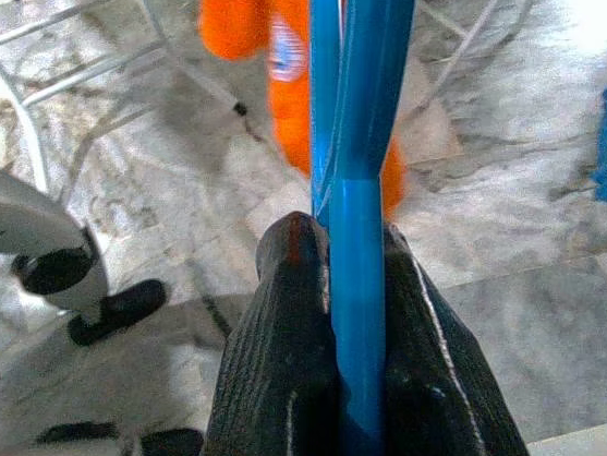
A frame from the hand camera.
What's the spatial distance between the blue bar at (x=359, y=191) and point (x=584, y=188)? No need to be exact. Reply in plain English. The distance of the blue bar at (x=359, y=191) from point (x=584, y=188) is about 112 cm.
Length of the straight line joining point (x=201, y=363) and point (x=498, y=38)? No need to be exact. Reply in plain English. The distance separating point (x=201, y=363) and point (x=498, y=38) is roughly 112 cm.
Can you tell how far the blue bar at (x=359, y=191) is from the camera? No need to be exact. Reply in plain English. Measured from the camera, the blue bar at (x=359, y=191) is 7 cm away.
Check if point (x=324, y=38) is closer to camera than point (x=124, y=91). yes
